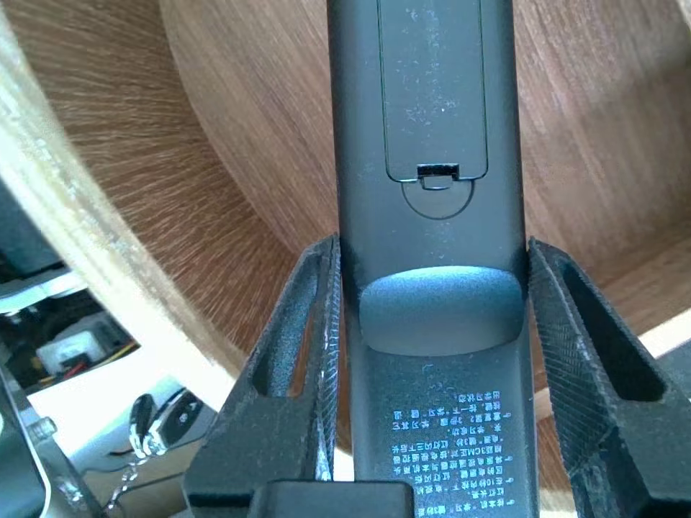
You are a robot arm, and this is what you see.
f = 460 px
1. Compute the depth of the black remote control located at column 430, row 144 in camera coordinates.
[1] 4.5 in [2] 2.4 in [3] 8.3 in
[1] 4.5 in
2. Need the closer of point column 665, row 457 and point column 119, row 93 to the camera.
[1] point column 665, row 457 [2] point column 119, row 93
[1] point column 665, row 457
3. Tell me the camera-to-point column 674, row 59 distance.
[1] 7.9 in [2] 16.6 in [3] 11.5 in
[1] 7.9 in
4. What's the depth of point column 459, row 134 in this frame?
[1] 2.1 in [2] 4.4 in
[2] 4.4 in
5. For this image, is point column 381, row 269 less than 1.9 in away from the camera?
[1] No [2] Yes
[1] No
